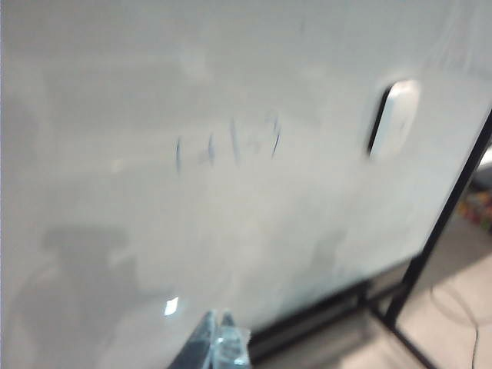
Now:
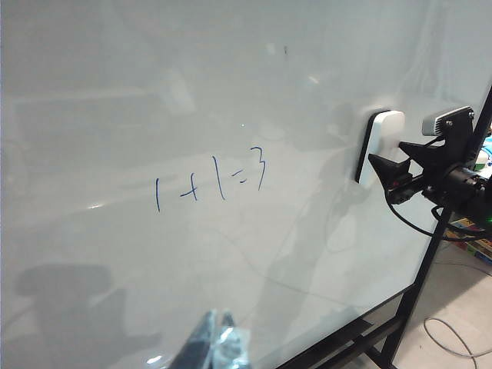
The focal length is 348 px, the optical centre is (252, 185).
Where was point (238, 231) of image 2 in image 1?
[251, 198]
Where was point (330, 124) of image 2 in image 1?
[348, 93]
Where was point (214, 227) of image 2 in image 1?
[228, 193]
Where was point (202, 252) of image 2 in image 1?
[216, 216]
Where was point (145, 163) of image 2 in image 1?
[162, 129]
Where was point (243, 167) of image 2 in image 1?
[257, 136]
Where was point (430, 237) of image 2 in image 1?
[441, 208]
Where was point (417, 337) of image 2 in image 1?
[421, 303]
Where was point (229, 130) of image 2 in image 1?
[245, 98]
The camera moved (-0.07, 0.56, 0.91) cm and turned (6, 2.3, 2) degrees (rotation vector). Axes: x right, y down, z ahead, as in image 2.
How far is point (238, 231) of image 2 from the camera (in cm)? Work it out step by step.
Same point in image 1: (251, 198)
Lens distortion: small
Corrected for the turn = (251, 198) rotated by (-6, -2.3, -2) degrees = (238, 235)
Parallax in y = 235 - 231 = 4 px, too small to triangulate
Depth ≈ 47.0 cm
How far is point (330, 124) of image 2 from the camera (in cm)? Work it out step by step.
Same point in image 1: (348, 93)
Lens distortion: small
Corrected for the turn = (348, 93) rotated by (-6, -2.3, -2) degrees = (329, 129)
Parallax in y = 129 - 124 = 5 px, too small to triangulate
Depth ≈ 48.9 cm
